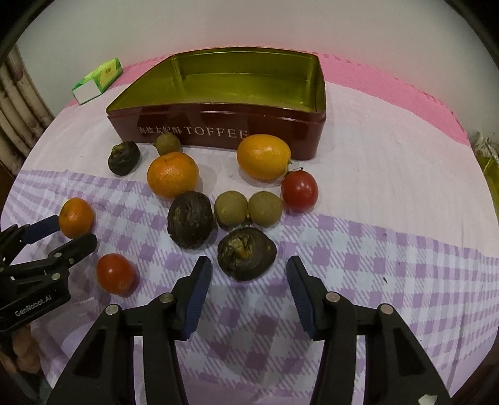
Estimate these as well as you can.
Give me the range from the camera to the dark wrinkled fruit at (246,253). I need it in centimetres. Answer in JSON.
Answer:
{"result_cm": 11}
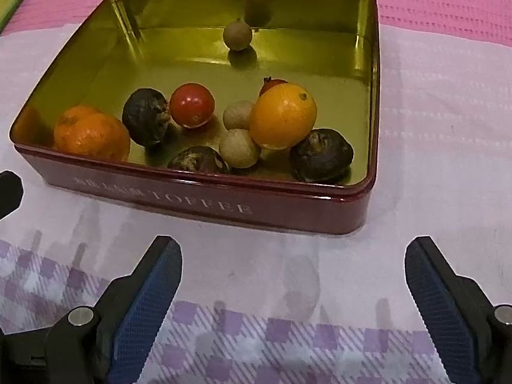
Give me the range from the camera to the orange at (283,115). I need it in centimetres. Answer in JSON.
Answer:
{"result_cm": 20}
